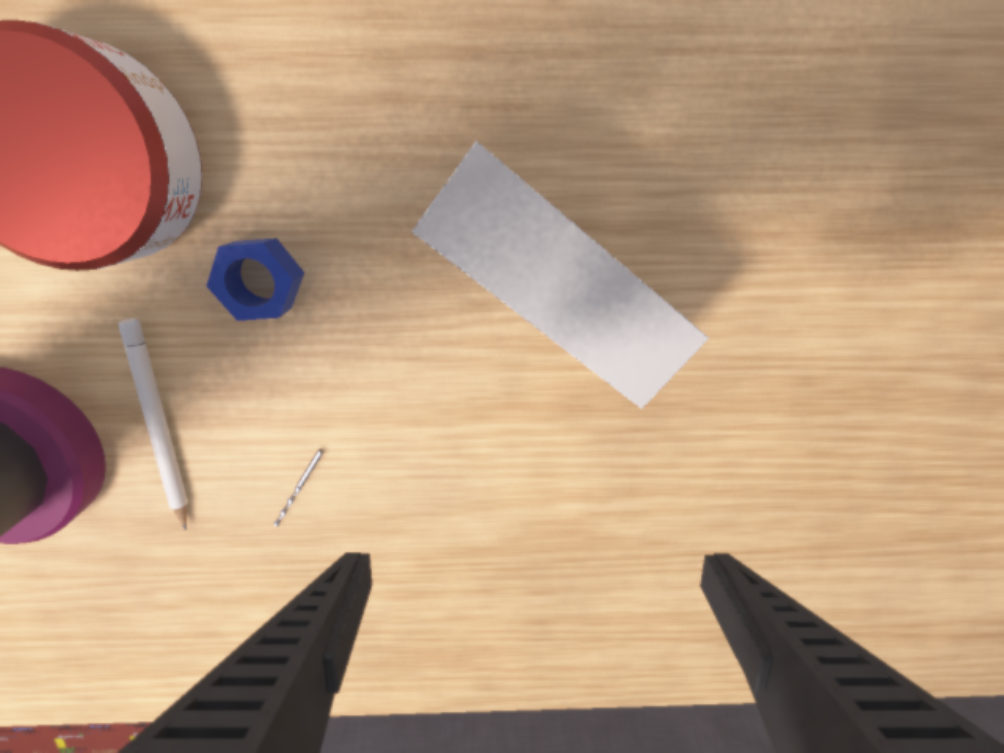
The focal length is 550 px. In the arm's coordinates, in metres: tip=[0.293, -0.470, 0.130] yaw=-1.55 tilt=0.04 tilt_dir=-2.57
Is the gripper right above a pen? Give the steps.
Pen: pixel (154, 416)
Going straight down, the gripper lands at: (510, 360)
Offset right in the image ≈ -0.171 m
Offset up in the image ≈ -0.026 m
Image right, in the arm's axes = (cos(yaw), sin(yaw)) = (cos(-1.55), sin(-1.55)) = (0.021, -1.000)
Image up, in the arm's axes = (-sin(yaw), cos(yaw)) = (1.000, 0.021)
Move = offset right × image right + offset up × image up = -0.171 × (0.021, -1.000) + (-0.026) × (1.000, 0.021) = (-0.030, 0.170) m
Target = tip + move = (0.293, -0.470) + (-0.030, 0.170) = (0.263, -0.300) m
Distance to move = √((-0.030)² + 0.170²) = 0.173 m
Lined up (within 0.02 m)? 0.173 ≥ 0.02, so no
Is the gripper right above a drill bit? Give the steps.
Drill bit: pixel (300, 485)
Going straight down, the gripper lands at: (510, 360)
Offset right in the image ≈ -0.107 m
Offset up in the image ≈ -0.068 m
Image right, in the arm's axes = (cos(yaw), sin(yaw)) = (cos(-1.55), sin(-1.55)) = (0.021, -1.000)
Image up, in the arm's axes = (-sin(yaw), cos(yaw)) = (1.000, 0.021)
Move = offset right × image right + offset up × image up = -0.107 × (0.021, -1.000) + (-0.068) × (1.000, 0.021) = (-0.070, 0.106) m
Target = tip + move = (0.293, -0.470) + (-0.070, 0.106) = (0.223, -0.364) m
Distance to move = √((-0.070)² + 0.106²) = 0.127 m
Lined up (within 0.02 m)? 0.127 ≥ 0.02, so no
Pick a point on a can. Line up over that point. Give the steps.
Can: pixel (88, 152)
Going straight down, the gripper lands at: (510, 360)
Offset right in the image ≈ -0.154 m
Offset up in the image ≈ 0.091 m
Image right, in the arm's axes = (cos(yaw), sin(yaw)) = (cos(-1.55), sin(-1.55)) = (0.021, -1.000)
Image up, in the arm's axes = (-sin(yaw), cos(yaw)) = (1.000, 0.021)
Move = offset right × image right + offset up × image up = -0.154 × (0.021, -1.000) + 0.091 × (1.000, 0.021) = (0.088, 0.156) m
Target = tip + move = (0.293, -0.470) + (0.088, 0.156) = (0.381, -0.314) m
Distance to move = √(0.088² + 0.156²) = 0.179 m
Lined up to begin with (within 0.02 m)? 0.179 ≥ 0.02, so no
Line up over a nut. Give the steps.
Nut: pixel (237, 291)
Going straight down, the gripper lands at: (510, 360)
Offset right in the image ≈ -0.121 m
Offset up in the image ≈ 0.036 m
Image right, in the arm's axes = (cos(yaw), sin(yaw)) = (cos(-1.55), sin(-1.55)) = (0.021, -1.000)
Image up, in the arm's axes = (-sin(yaw), cos(yaw)) = (1.000, 0.021)
Move = offset right × image right + offset up × image up = -0.121 × (0.021, -1.000) + 0.036 × (1.000, 0.021) = (0.033, 0.122) m
Target = tip + move = (0.293, -0.470) + (0.033, 0.122) = (0.326, -0.348) m
Distance to move = √(0.033² + 0.122²) = 0.126 m
Lined up to begin with (within 0.02 m)? 0.126 ≥ 0.02, so no
